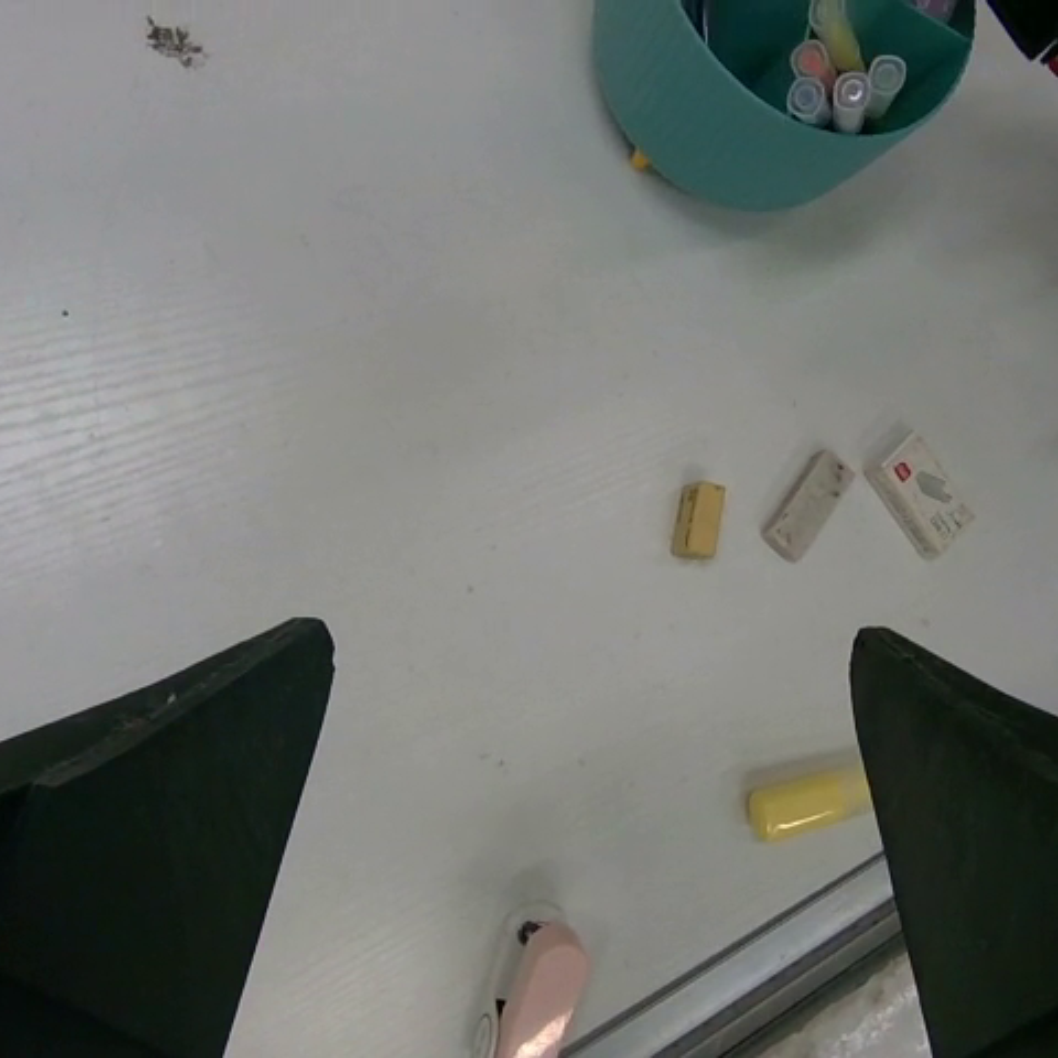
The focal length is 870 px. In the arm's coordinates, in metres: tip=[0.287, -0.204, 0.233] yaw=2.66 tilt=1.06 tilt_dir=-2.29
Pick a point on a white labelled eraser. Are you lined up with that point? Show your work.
White labelled eraser: at (814, 494)
Spot straight below the gripper: (402, 649)
Gap right in the image ≈ 0.185 m
Gap up in the image ≈ 0.073 m
Image right, in the arm's axes = (cos(yaw), sin(yaw)) = (cos(2.66), sin(2.66)) = (-0.886, 0.463)
Image up, in the arm's axes = (-sin(yaw), cos(yaw)) = (-0.463, -0.886)
Move = gap right × image right + gap up × image up = 0.185 × (-0.886, 0.463) + 0.073 × (-0.463, -0.886) = (-0.198, 0.021) m
Goal = tip + move = (0.287, -0.204) + (-0.198, 0.021) = (0.089, -0.183) m
Length of the move = √((-0.198)² + 0.021²) = 0.199 m
Lined up (within 0.02 m)? 0.199 ≥ 0.02, so no
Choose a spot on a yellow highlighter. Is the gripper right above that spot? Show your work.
Yellow highlighter: at (799, 805)
Spot straight below the gripper: (402, 649)
Gap right in the image ≈ 0.175 m
Gap up in the image ≈ -0.070 m
Image right, in the arm's axes = (cos(yaw), sin(yaw)) = (cos(2.66), sin(2.66)) = (-0.886, 0.463)
Image up, in the arm's axes = (-sin(yaw), cos(yaw)) = (-0.463, -0.886)
Move = gap right × image right + gap up × image up = 0.175 × (-0.886, 0.463) + (-0.070) × (-0.463, -0.886) = (-0.123, 0.143) m
Goal = tip + move = (0.287, -0.204) + (-0.123, 0.143) = (0.164, -0.061) m
Length of the move = √((-0.123)² + 0.143²) = 0.189 m
Lined up (within 0.02 m)? 0.189 ≥ 0.02, so no
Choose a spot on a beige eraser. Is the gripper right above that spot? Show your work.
Beige eraser: at (702, 501)
Spot straight below the gripper: (402, 649)
Gap right in the image ≈ 0.121 m
Gap up in the image ≈ 0.064 m
Image right, in the arm's axes = (cos(yaw), sin(yaw)) = (cos(2.66), sin(2.66)) = (-0.886, 0.463)
Image up, in the arm's axes = (-sin(yaw), cos(yaw)) = (-0.463, -0.886)
Move = gap right × image right + gap up × image up = 0.121 × (-0.886, 0.463) + 0.064 × (-0.463, -0.886) = (-0.137, -0.001) m
Goal = tip + move = (0.287, -0.204) + (-0.137, -0.001) = (0.150, -0.205) m
Length of the move = √((-0.137)² + (-0.001)²) = 0.137 m
Lined up (within 0.02 m)? 0.137 ≥ 0.02, so no
